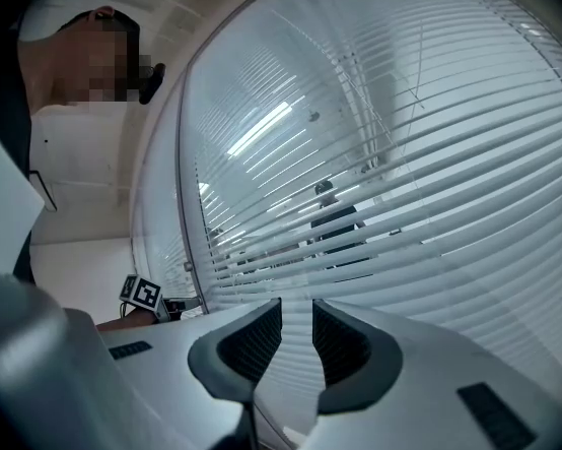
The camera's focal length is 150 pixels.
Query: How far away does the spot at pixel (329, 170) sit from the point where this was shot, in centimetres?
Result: Its depth is about 19.1 cm.
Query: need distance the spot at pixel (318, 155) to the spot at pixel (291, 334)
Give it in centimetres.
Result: Best guess: 30.0 cm.
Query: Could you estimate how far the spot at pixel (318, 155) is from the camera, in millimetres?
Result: 196 mm from the camera.
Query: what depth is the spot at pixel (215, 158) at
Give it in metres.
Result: Roughly 0.332 m from the viewpoint.
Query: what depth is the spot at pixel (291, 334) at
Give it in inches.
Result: It's roughly 9.6 in from the lens.
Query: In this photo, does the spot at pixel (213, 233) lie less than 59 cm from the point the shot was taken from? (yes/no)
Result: yes
